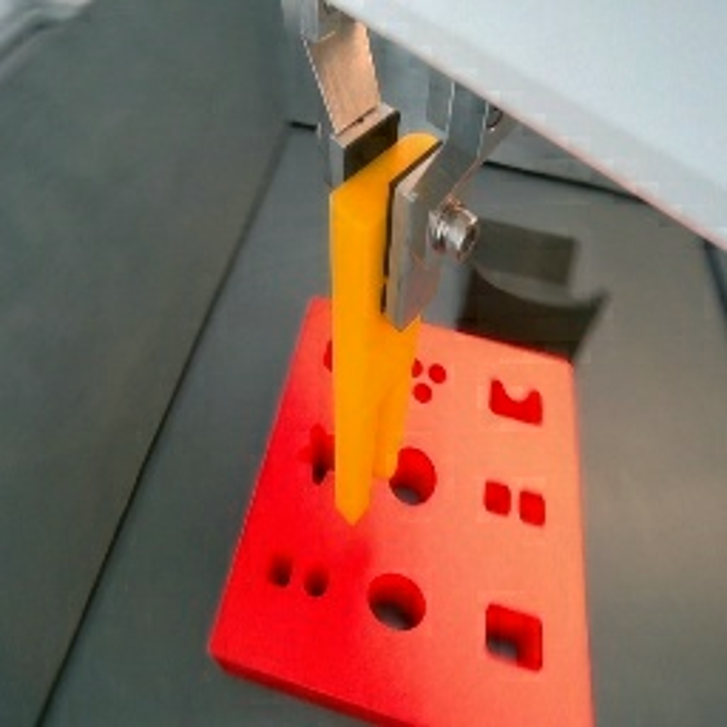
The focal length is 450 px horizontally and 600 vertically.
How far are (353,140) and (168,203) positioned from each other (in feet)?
1.231

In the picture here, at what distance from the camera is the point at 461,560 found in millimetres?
299

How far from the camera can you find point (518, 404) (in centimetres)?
36.2

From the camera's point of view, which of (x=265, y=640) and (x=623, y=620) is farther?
(x=623, y=620)

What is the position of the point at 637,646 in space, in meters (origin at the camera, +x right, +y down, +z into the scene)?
(0.206, 0.153, 0.321)

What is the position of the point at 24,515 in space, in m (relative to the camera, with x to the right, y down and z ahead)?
(-0.223, 0.075, 0.297)

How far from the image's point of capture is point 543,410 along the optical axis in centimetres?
35.5

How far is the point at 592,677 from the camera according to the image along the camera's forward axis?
0.311 m

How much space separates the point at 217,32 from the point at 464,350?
1.388ft

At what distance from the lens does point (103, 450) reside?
346 millimetres

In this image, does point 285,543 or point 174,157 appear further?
point 174,157

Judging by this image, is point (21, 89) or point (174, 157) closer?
point (21, 89)

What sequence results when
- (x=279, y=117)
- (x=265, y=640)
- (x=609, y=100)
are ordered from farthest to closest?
(x=279, y=117) → (x=265, y=640) → (x=609, y=100)

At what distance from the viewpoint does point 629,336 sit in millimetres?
456

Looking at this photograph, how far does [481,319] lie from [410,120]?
271 millimetres

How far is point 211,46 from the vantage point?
0.523m

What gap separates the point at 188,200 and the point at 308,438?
9.73 inches

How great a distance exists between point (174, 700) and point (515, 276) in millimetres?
426

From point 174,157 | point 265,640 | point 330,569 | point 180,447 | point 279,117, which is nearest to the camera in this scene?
point 265,640

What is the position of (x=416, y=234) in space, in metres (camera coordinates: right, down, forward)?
(0.015, -0.024, 0.109)

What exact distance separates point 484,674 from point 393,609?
7.4 cm

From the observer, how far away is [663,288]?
0.489m

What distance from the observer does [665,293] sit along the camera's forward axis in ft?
1.593
